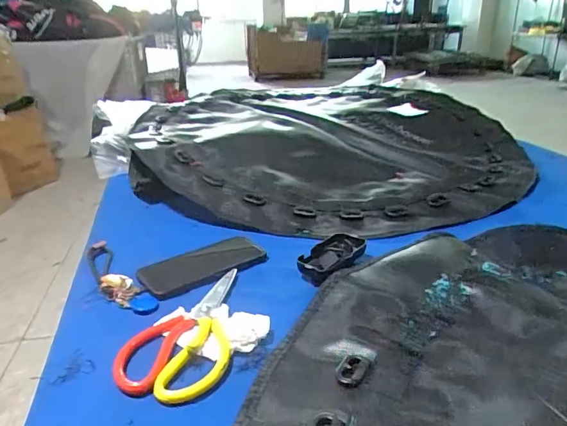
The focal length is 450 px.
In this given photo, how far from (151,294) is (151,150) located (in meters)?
0.409

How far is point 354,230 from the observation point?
0.714 metres

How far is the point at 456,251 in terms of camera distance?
1.907 ft

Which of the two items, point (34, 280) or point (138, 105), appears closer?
point (138, 105)

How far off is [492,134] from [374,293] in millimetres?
834

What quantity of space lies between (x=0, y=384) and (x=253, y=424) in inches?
55.11

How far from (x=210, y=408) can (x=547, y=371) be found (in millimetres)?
297

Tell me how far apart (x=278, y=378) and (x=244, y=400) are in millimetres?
40

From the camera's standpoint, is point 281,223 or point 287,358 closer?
point 287,358

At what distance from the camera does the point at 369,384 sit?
0.407 meters

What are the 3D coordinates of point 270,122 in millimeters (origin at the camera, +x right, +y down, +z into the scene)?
(-30, -216, 1081)

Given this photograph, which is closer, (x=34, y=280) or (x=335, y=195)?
(x=335, y=195)

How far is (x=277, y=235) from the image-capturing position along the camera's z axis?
0.711m

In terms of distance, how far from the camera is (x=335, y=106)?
134.5cm

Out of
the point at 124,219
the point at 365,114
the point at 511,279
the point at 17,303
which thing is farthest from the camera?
the point at 17,303

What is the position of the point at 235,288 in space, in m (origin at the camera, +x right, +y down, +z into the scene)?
(-0.062, 0.096, 0.577)

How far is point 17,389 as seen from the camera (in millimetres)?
1412

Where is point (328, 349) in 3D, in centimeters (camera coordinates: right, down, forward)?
(4.5, 13.7, 45.6)

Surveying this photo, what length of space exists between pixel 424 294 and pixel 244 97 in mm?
986

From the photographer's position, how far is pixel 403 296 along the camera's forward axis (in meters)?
0.517

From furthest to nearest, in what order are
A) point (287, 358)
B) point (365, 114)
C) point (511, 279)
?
point (365, 114)
point (511, 279)
point (287, 358)

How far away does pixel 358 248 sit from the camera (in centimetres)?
61.9

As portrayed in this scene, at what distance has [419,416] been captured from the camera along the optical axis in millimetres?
375
